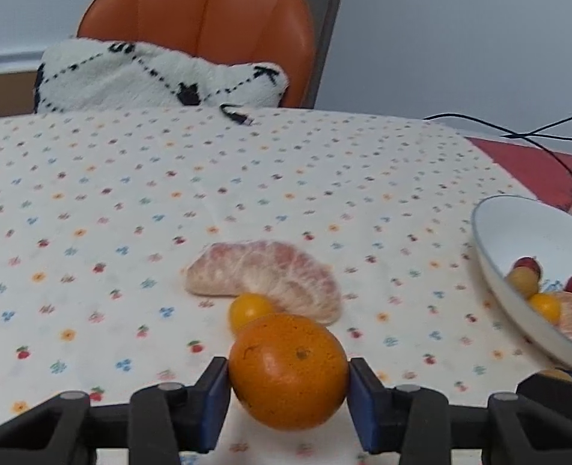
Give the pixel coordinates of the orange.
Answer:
[287, 371]

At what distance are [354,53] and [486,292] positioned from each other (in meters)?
1.50

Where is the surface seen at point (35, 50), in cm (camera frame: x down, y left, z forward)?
(-65.8, 88.3, 131.7)

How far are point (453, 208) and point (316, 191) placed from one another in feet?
0.45

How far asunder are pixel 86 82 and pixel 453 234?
0.66 metres

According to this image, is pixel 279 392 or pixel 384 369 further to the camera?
pixel 384 369

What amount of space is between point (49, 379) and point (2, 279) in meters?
0.08

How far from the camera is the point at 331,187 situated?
0.38 m

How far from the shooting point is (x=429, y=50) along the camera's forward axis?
1.25 metres

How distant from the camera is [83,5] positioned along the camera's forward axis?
51.53 inches

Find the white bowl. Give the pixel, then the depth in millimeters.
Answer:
(523, 215), 356 millimeters

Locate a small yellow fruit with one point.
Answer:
[250, 310]

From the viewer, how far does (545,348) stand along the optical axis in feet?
0.79

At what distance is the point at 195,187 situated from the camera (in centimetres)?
33.9

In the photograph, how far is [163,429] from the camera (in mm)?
80

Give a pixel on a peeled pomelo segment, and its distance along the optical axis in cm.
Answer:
(262, 278), 24.8 cm

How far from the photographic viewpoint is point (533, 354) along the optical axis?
25.6 cm

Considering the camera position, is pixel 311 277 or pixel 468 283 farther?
pixel 468 283

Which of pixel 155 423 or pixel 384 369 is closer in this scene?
pixel 155 423

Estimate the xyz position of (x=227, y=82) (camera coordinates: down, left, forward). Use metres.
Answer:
(-0.275, 0.107, 0.783)

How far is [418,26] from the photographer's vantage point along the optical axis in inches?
50.35
